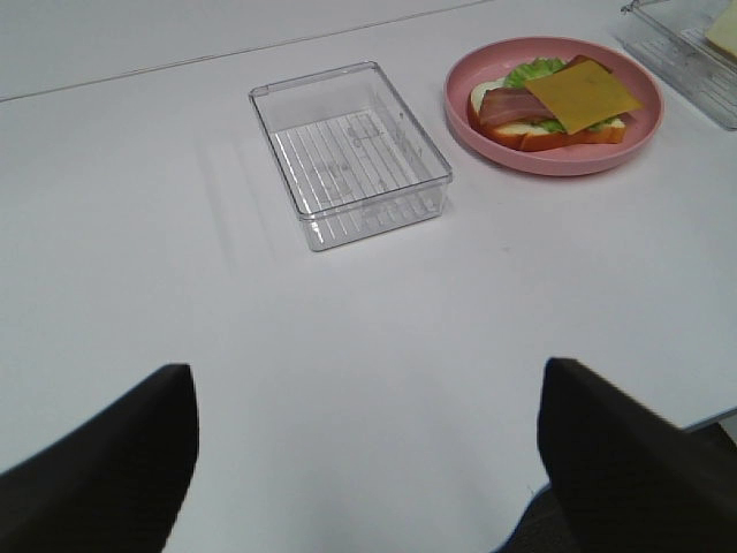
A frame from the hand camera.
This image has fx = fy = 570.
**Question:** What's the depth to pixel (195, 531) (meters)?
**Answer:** 0.335

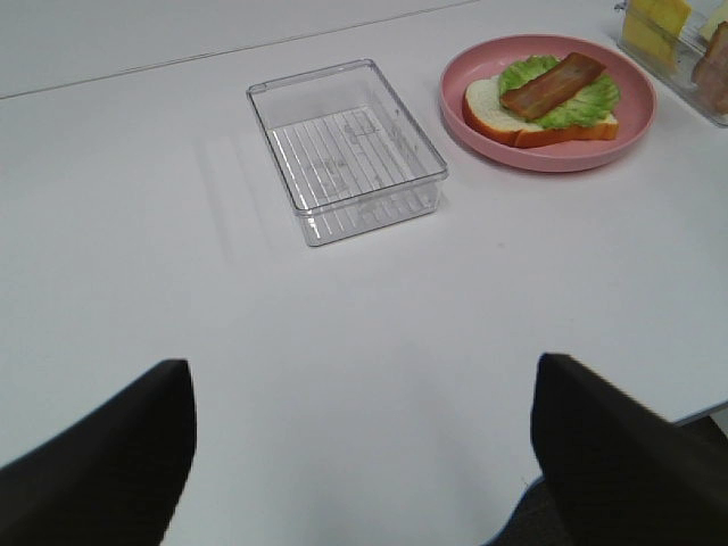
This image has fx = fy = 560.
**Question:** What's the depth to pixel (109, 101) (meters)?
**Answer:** 0.624

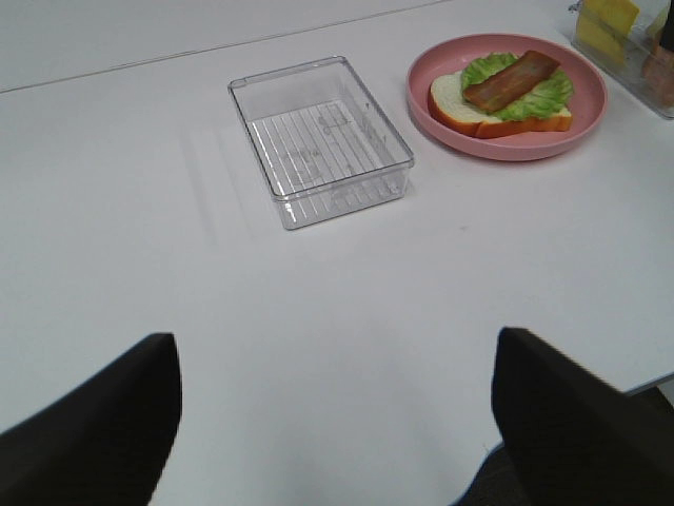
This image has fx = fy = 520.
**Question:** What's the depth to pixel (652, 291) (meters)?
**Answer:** 0.423

